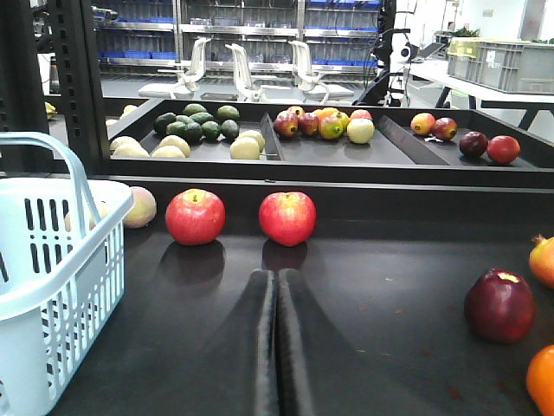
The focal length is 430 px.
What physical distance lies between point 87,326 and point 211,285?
0.192 meters

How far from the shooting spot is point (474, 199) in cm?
81.8

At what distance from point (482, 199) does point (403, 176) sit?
0.537ft

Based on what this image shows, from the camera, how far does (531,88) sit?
1990mm

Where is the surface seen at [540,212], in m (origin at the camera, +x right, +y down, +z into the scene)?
(0.508, 0.031, 0.828)

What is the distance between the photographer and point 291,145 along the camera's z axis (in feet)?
4.275

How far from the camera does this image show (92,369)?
0.463m

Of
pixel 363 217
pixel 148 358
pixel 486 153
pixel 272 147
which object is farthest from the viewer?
pixel 486 153

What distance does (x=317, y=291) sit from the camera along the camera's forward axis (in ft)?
2.000

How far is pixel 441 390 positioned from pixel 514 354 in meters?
0.120

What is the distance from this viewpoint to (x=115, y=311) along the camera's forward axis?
1.820 ft

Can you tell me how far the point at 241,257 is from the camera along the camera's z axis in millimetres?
695

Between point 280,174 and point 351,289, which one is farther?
point 280,174

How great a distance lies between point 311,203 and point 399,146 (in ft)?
2.283

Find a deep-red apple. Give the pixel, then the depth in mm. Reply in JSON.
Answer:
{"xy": [499, 305], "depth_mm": 492}

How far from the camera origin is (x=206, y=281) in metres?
0.627

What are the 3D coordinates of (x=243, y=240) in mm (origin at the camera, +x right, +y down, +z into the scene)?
(-56, 77, 748)

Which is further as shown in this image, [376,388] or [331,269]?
[331,269]
